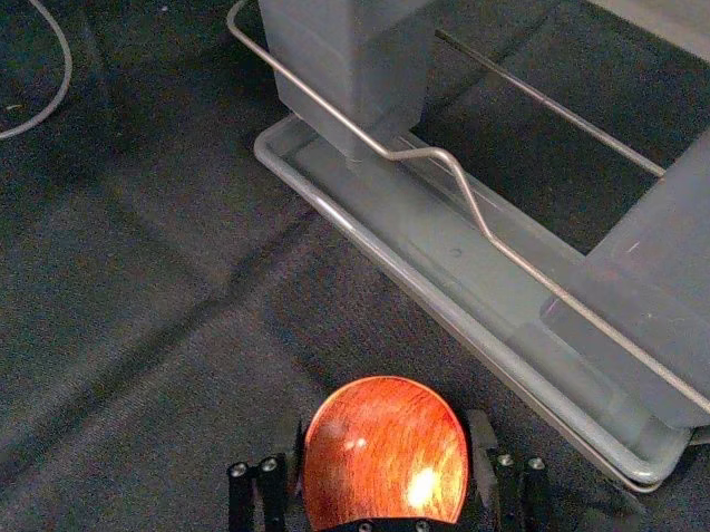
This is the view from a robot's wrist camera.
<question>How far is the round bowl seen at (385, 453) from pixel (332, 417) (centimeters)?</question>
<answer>2.4 cm</answer>
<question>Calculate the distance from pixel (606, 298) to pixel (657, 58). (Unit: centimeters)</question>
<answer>25.4 cm</answer>
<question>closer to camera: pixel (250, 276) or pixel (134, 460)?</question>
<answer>pixel (134, 460)</answer>
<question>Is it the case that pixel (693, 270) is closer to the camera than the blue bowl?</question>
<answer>The camera can't see the blue bowl from here.</answer>
